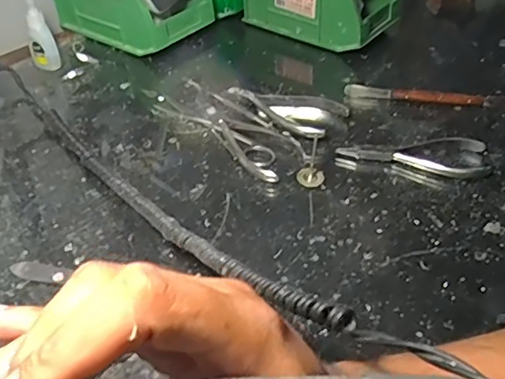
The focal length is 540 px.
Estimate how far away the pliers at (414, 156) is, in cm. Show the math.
Edges: (335, 151), (486, 151)
Actual size parallel to the image plane ≈ 12.9 cm
Apparent size = 486 − 335 = 151 px
Distance from the camera = focal length × actual size / apparent size = 540 × 12.9 / 151 = 46.1 cm
